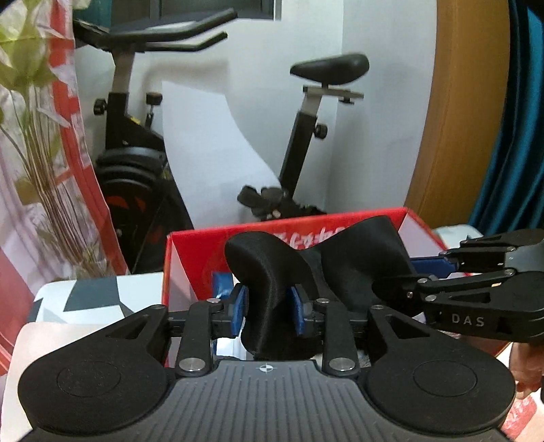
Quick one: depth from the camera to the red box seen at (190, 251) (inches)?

10.5 inches.

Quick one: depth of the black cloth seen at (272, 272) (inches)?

5.0 inches.

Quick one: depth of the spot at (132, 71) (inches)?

29.2 inches.

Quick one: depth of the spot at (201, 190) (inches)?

27.5 inches.

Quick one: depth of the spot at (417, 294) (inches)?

5.7 inches.

